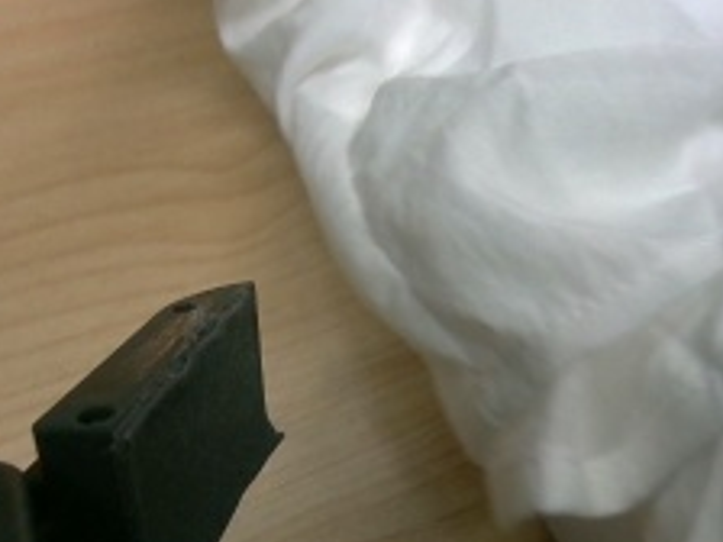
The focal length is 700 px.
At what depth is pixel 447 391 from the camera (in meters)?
0.14

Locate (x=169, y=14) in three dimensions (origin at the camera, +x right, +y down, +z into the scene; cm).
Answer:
(-6.1, -8.3, 24.3)

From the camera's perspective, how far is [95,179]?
20.2 cm

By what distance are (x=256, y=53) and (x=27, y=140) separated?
69 millimetres

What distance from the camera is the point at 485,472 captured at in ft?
0.46

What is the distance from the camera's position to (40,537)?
0.07m

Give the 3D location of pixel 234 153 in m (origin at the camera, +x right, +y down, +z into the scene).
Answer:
(-0.034, -0.032, 0.203)

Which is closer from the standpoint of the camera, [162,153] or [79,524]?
[79,524]

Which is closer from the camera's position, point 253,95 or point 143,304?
point 143,304

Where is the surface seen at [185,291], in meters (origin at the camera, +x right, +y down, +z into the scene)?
(-0.042, 0.005, 0.178)

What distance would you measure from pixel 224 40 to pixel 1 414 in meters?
0.12

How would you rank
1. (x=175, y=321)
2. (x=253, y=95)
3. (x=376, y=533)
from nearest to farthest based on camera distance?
1. (x=175, y=321)
2. (x=376, y=533)
3. (x=253, y=95)

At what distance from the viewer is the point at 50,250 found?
189mm

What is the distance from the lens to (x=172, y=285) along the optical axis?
0.18 metres

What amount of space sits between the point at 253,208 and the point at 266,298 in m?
0.03

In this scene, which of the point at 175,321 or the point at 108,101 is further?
the point at 108,101

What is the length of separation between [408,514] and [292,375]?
0.04 meters

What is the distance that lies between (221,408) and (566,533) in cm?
7.5

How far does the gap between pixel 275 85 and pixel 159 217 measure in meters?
0.05

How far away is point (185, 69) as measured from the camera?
0.23 meters

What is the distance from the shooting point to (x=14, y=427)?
0.16 metres

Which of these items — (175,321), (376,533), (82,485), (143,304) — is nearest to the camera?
(82,485)

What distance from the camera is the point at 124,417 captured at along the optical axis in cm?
6.9
